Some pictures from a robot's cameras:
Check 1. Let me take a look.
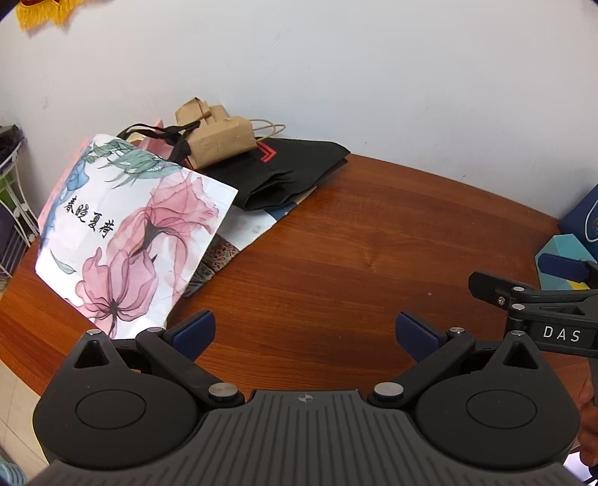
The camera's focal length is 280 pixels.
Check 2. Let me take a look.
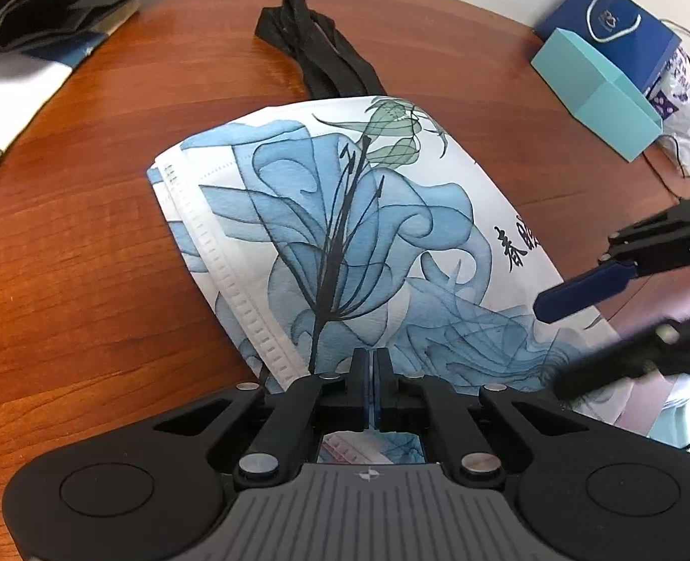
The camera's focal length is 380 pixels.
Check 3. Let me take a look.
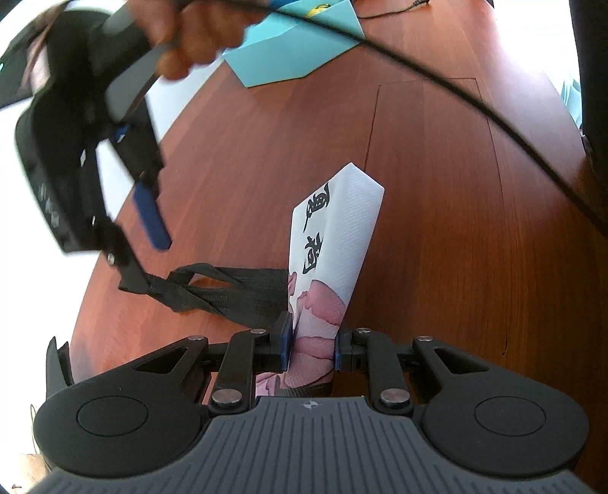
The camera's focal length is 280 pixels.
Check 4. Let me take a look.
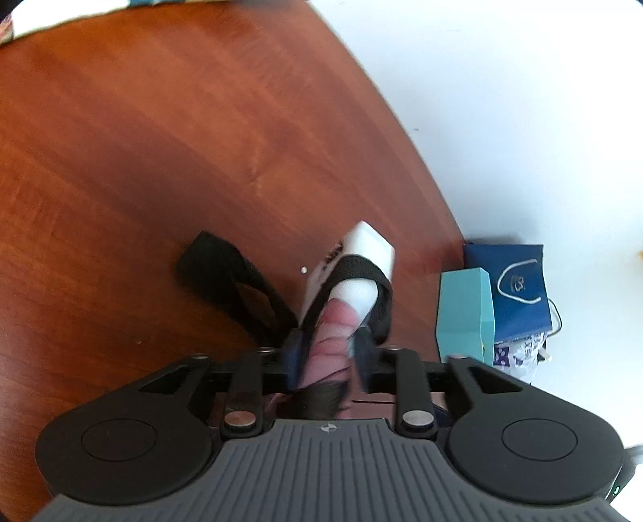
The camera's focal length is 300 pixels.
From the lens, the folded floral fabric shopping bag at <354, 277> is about 15.0 cm away.
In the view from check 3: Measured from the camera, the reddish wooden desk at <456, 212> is 18.5 cm away.
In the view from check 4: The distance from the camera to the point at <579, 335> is 79.2 cm.
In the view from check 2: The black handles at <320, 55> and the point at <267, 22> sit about 7.0 cm from each other.
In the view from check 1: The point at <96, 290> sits 30.1 cm from the camera.
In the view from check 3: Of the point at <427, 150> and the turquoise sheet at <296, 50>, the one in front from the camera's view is the point at <427, 150>.
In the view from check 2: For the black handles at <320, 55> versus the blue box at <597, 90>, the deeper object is the blue box.
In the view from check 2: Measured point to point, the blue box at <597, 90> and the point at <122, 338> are 57.1 cm apart.
